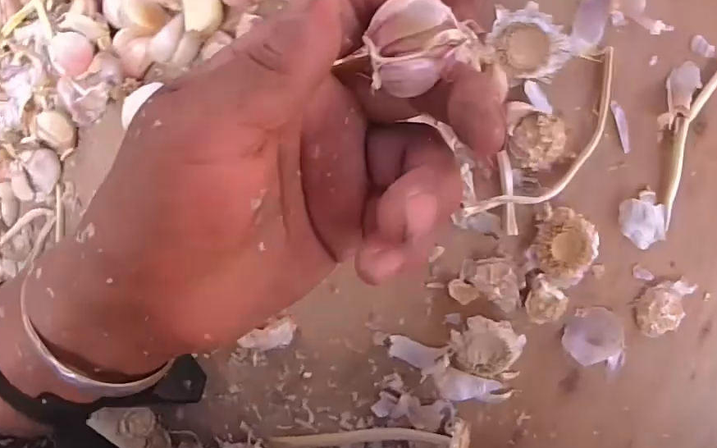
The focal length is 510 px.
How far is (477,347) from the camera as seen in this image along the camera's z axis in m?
0.196

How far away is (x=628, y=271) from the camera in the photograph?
0.179 meters

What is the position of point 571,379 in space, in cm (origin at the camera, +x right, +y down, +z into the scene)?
(9.0, 6.6, 19.2)

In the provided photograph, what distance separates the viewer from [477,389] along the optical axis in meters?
0.201

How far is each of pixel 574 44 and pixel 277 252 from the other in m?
0.132

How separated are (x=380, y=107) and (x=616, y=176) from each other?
0.097m

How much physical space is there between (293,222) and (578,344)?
12.3cm

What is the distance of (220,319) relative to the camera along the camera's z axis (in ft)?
0.494

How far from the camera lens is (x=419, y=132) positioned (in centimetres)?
14.9

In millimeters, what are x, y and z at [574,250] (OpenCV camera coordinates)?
(82, 11, 179)

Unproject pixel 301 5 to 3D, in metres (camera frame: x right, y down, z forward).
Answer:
(-0.014, -0.055, 0.119)

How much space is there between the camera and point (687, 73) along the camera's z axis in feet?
0.516

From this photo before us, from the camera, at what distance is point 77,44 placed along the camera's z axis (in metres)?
0.233

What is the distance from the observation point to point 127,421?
0.268 metres

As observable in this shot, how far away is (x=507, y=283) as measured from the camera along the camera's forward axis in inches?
7.53
